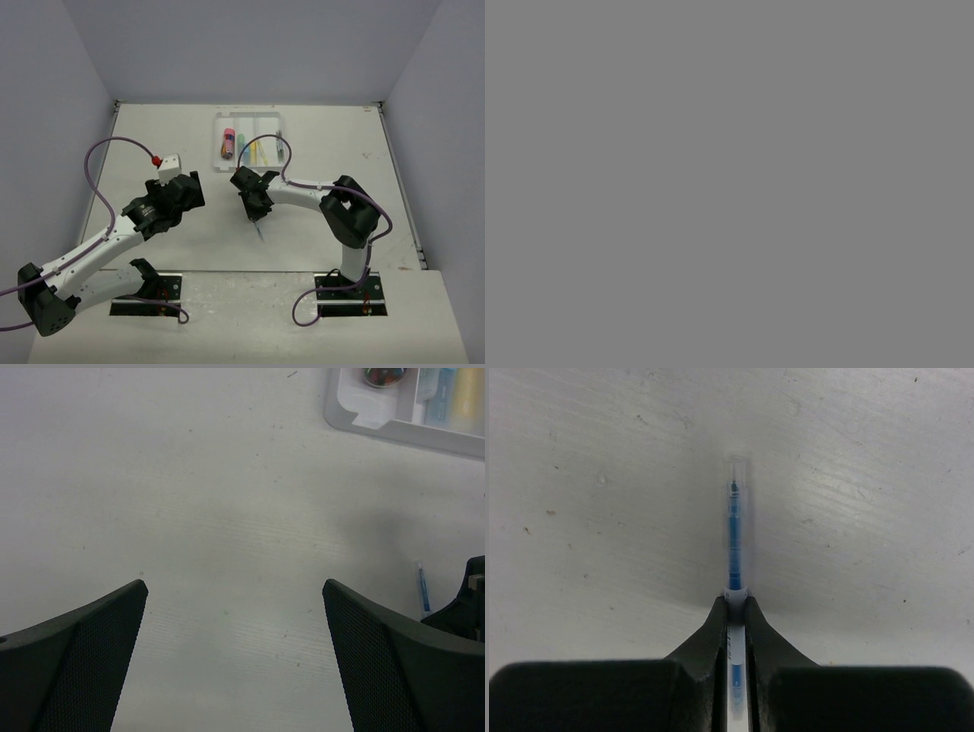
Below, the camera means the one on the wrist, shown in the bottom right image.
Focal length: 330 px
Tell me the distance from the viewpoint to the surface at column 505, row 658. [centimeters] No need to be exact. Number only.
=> 18
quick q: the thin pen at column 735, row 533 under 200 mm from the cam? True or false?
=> True.
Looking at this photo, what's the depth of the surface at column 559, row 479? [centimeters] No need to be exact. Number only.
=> 12
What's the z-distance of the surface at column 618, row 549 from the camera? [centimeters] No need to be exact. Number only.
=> 14
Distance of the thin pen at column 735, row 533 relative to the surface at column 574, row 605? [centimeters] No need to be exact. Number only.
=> 9
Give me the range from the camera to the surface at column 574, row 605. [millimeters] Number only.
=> 157
